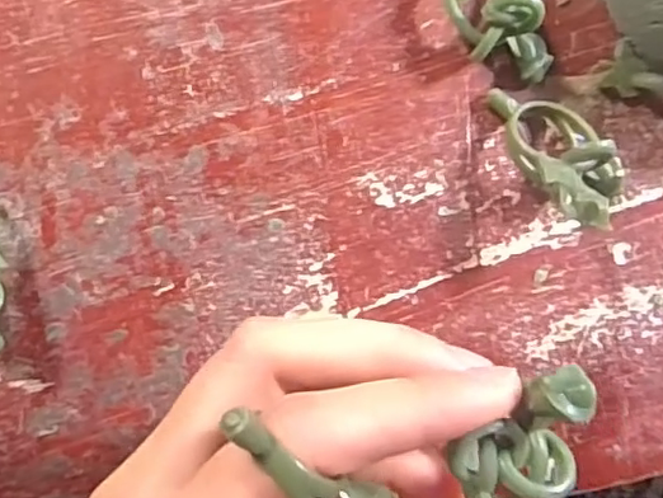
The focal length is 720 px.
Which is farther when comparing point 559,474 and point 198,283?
point 198,283

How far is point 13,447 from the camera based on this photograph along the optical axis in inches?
7.57

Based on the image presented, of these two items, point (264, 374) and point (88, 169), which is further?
point (88, 169)

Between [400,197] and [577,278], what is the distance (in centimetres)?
6.0

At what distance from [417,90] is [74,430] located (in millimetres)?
135

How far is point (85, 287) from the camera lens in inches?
7.57

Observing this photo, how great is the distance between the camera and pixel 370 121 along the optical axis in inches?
7.99

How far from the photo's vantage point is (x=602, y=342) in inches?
8.65

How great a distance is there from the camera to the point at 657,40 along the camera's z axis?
0.669 ft

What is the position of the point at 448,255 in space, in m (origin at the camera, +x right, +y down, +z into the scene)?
(0.034, 0.002, 0.209)

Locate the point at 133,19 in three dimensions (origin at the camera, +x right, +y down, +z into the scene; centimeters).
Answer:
(-5.3, -6.1, 19.0)

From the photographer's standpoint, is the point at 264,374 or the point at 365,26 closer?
the point at 264,374

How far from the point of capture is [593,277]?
0.218 m

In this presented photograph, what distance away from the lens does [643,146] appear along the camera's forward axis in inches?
8.56

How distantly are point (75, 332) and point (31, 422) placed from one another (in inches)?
1.07

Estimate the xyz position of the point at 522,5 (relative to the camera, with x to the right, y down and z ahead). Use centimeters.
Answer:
(4.9, -6.3, 18.7)

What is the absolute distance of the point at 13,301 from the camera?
0.619 feet

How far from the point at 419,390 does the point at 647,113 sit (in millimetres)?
133

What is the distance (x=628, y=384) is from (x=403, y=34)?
0.410 ft

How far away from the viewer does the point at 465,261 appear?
0.691 feet

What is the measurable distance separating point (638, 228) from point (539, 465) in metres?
0.107
